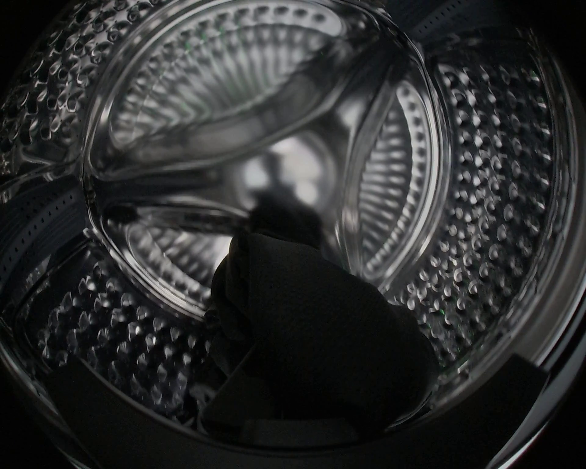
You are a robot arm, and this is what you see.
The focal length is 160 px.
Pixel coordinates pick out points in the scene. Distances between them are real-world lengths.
Q: Between the spot at column 269, row 101 and the spot at column 195, row 147, what's the distance?
A: 0.076 meters.
Q: How far would I have to move to get from the spot at column 178, row 135 to the spot at column 184, row 139 in a straight line?
A: 0.009 meters.
Q: The spot at column 269, row 101 is less than 0.19 meters from camera, true?
A: Yep.
